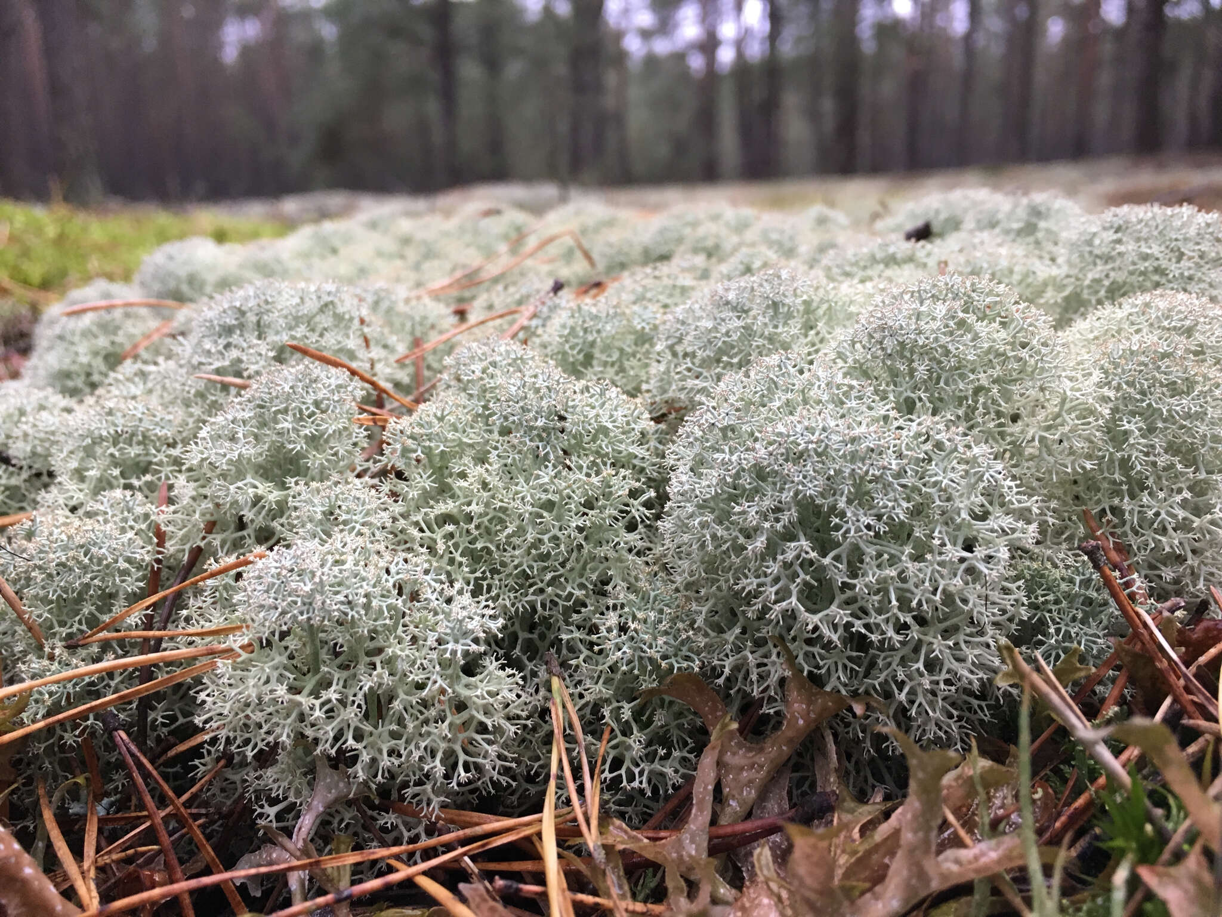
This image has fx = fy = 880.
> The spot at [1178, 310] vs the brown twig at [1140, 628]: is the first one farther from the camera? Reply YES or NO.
YES
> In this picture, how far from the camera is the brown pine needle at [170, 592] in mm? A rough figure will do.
144 mm
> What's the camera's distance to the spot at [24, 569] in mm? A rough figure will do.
145 mm
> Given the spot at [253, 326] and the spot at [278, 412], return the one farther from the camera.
the spot at [253, 326]
